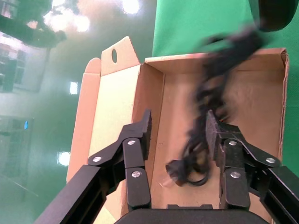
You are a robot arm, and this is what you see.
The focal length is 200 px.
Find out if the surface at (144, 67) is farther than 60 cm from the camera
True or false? false
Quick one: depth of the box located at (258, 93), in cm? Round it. 24
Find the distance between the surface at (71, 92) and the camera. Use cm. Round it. 49
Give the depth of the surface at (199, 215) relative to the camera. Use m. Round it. 0.07
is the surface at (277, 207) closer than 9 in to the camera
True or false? true
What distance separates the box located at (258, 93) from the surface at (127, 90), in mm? 185
